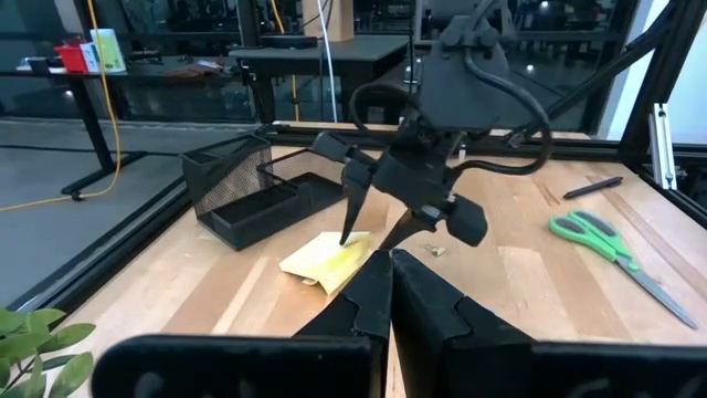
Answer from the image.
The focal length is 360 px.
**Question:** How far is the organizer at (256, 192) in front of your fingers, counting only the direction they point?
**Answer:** 38.3 cm

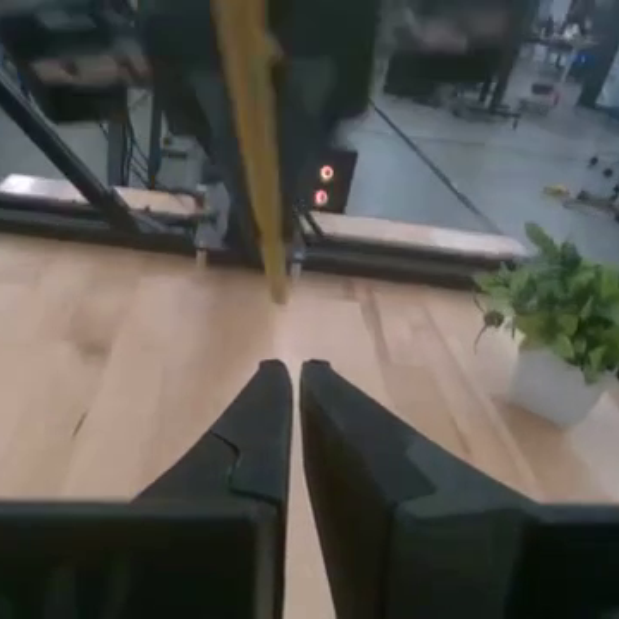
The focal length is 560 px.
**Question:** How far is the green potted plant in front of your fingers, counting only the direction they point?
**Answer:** 26.1 cm

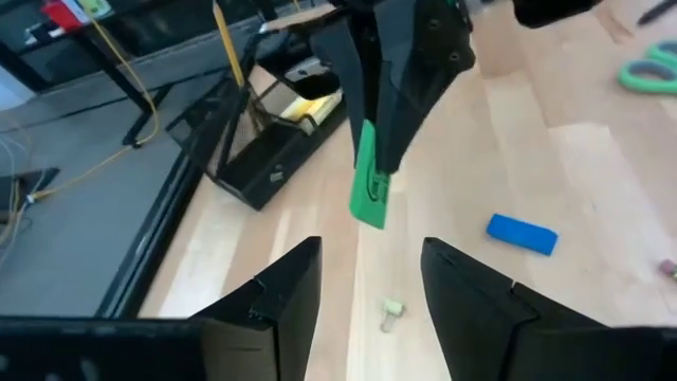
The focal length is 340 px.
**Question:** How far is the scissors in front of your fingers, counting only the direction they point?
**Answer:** 25.7 cm

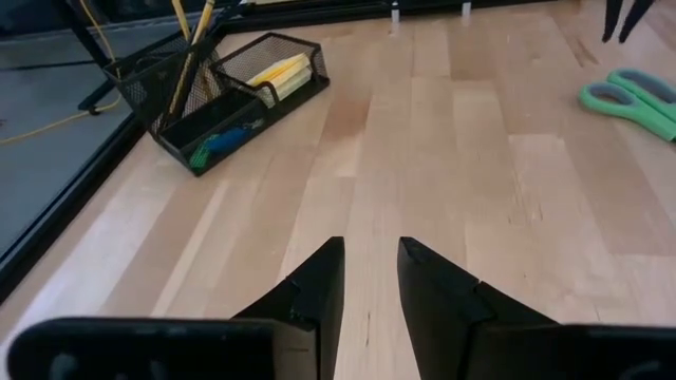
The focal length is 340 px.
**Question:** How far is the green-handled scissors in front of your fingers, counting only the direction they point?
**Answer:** 23.6 cm

